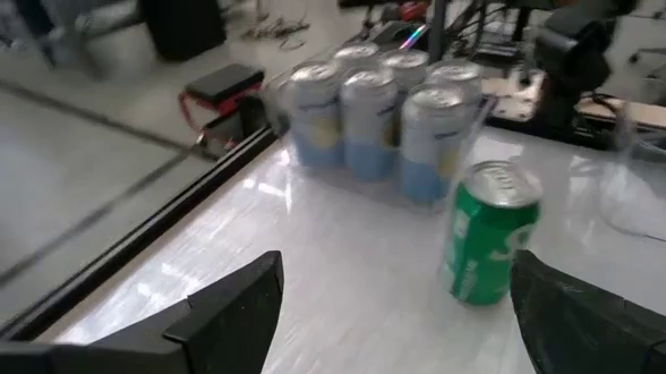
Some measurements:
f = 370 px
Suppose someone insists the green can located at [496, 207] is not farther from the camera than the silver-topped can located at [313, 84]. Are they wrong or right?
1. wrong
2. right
2. right
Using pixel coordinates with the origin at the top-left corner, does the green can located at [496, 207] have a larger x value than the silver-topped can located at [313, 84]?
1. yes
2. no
1. yes
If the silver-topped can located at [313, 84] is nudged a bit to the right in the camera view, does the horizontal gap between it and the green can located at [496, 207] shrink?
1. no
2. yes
2. yes
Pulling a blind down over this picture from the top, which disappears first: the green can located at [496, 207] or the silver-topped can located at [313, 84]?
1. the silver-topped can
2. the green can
1. the silver-topped can
